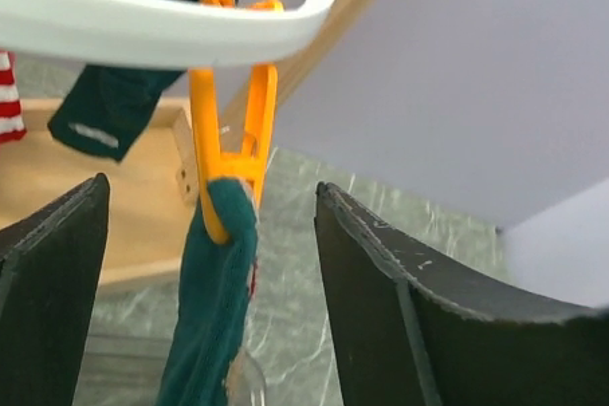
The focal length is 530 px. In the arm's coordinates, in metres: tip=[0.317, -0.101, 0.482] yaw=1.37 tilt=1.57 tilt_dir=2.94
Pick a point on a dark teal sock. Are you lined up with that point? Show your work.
Dark teal sock: at (110, 102)
Going straight down, the gripper lands at: (212, 191)
Gap right in the image ~ 0.006 m, ignoring height (the point only appears left of the landing spot because of the viewpoint)
Gap up in the image ~ 0.218 m
Image right, in the arm's axes = (cos(yaw), sin(yaw)) = (cos(1.37), sin(1.37)) = (0.199, 0.980)
Image up, in the arm's axes = (-sin(yaw), cos(yaw)) = (-0.980, 0.199)
Move = gap right * image right + gap up * image up = 0.006 * (0.199, 0.980) + 0.218 * (-0.980, 0.199) = (-0.212, 0.049) m
Goal = tip + move = (0.317, -0.101) + (-0.212, 0.049) = (0.105, -0.052) m
Length of the move = sqrt((-0.212)**2 + 0.049**2) = 0.218 m
Lined up (within 0.02 m)? 0.218 >= 0.02, so no
